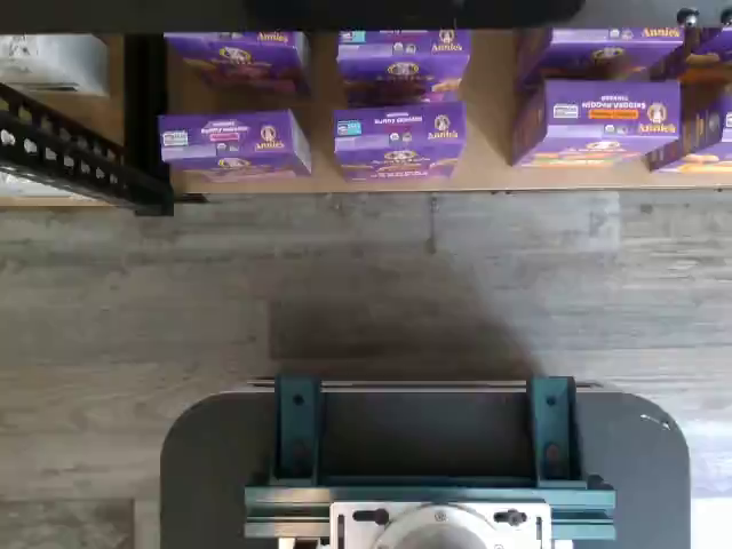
What's the z-distance of the grey wood floor at 378,286 from the camera? (Unit: millimetres) Roughly is fine. If something is missing from the image, reply "null".
1022
